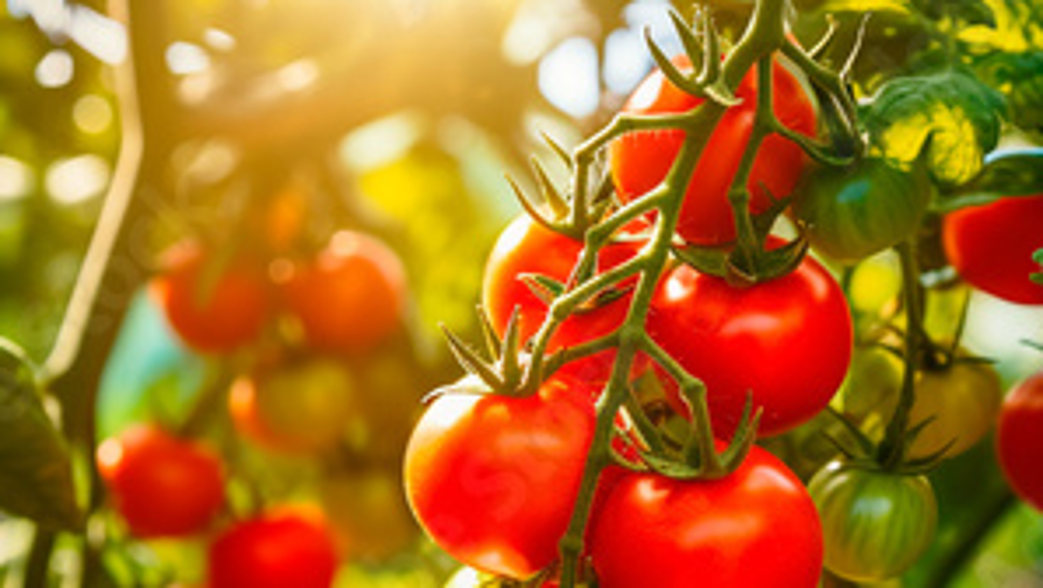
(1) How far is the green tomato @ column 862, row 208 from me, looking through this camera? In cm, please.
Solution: roughly 37.4 cm
